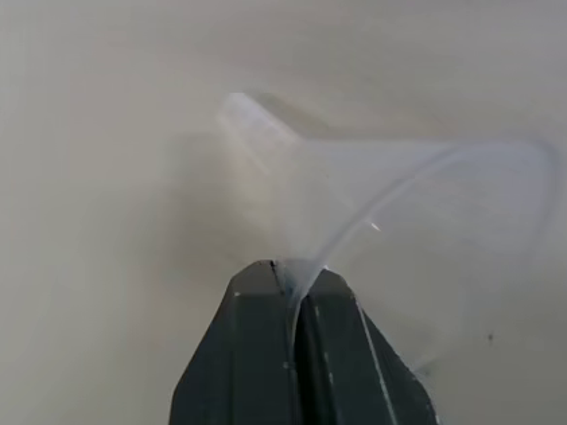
Q: Depth to pixel (x=303, y=281), please.
A: 3.1 inches
Q: What's the z-distance of pixel (x=367, y=319) from the camera?
A: 2.8 inches
Q: whether pixel (x=162, y=190) is farther from the viewer than pixel (x=181, y=397)
(yes/no)
A: Yes
Q: Given pixel (x=166, y=237) and pixel (x=358, y=363), return the one closer to the camera.
A: Pixel (x=358, y=363)
Q: Guess how far pixel (x=313, y=374) is from the lens.
A: 2.5 inches
Q: how far is it pixel (x=303, y=281) to pixel (x=181, y=397)
A: 1.1 inches
